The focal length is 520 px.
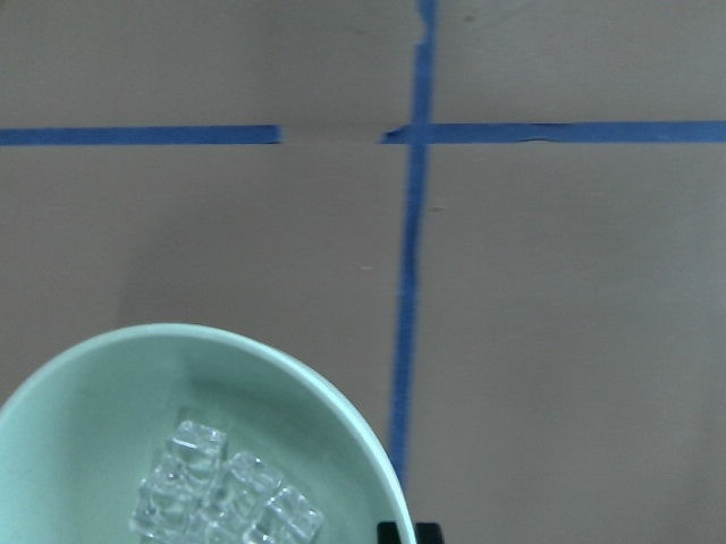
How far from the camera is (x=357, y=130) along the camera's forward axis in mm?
269

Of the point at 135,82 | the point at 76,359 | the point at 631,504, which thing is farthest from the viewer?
the point at 135,82

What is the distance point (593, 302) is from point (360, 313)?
0.371 ft

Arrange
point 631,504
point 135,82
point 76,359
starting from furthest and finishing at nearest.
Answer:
point 135,82, point 631,504, point 76,359

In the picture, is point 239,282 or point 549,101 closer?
point 549,101

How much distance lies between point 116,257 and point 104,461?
5.03 inches

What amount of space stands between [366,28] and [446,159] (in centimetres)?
7.9

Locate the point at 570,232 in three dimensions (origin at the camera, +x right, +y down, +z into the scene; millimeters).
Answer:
(99, -18, 253)

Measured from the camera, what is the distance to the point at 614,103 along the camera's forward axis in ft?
0.823

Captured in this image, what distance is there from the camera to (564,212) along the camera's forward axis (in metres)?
0.253

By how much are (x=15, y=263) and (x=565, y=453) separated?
30.9 centimetres

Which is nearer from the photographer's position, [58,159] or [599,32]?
[599,32]

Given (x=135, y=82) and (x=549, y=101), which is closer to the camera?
(x=549, y=101)

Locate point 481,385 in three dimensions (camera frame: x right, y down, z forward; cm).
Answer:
(5.7, 5.7, 25.7)

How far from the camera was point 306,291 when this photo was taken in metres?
0.271

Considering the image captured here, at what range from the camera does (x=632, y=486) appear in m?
0.246

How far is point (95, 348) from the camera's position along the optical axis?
0.601ft

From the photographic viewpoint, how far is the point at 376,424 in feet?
0.867

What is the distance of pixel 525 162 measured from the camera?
0.256 metres

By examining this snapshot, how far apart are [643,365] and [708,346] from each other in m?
0.030

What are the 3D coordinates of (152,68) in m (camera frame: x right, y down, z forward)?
(-0.115, -0.110, 0.285)

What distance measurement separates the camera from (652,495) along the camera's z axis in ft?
0.802

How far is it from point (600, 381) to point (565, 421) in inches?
0.99
